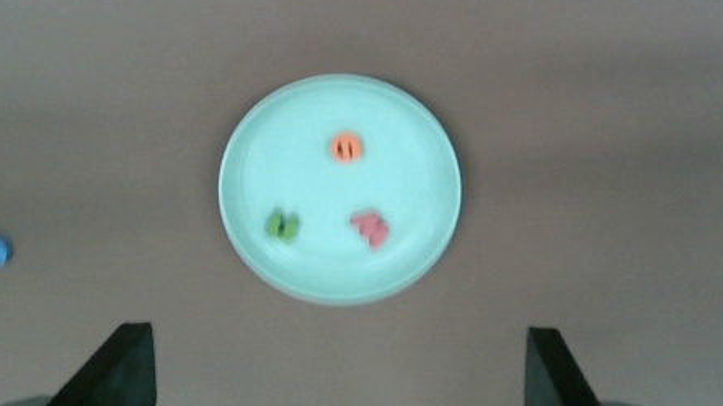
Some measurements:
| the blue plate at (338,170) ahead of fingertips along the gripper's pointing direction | 368mm |
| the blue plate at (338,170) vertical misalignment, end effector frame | 32mm down |
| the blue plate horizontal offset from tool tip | 27mm to the left |
